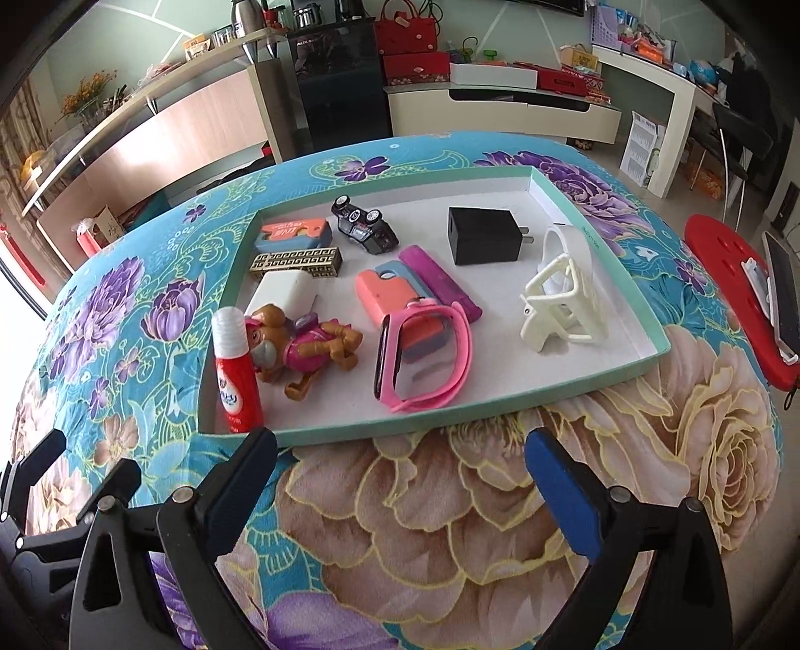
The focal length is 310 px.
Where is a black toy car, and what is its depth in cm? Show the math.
Position in the image: (368, 229)
Edge pixels: (353, 240), (376, 209)
Apparent size = √((376 - 353)² + (240 - 209)²) = 39 px
True size ≈ 3.0 cm
Depth = focal length · true size / apparent size = 310 · 3.0 / 39 = 23.8 cm
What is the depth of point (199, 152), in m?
1.01
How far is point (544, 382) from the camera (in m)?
0.17
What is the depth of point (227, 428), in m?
0.17
